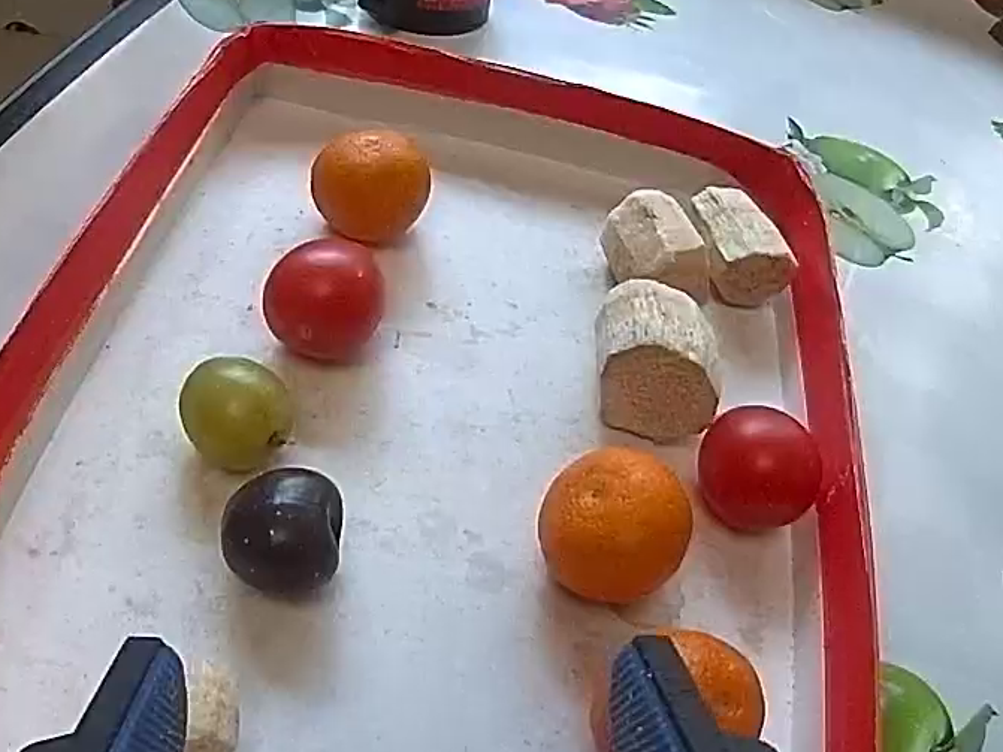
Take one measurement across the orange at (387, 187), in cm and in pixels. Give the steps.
Physical size ≈ 3.5 cm
Endpoints: (311, 187), (431, 187)
Size in the image = 431 - 311 = 120 px
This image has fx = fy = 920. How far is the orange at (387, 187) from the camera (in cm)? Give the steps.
Distance = focal length * physical size / size in the image = 920 * 3.5 / 120 = 26.8 cm
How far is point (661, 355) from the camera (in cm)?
22.3
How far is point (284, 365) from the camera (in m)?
0.244
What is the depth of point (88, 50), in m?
0.336
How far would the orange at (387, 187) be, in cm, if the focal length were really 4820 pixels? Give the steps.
Distance = focal length * physical size / size in the image = 4820 * 3.5 / 120 = 140.6 cm
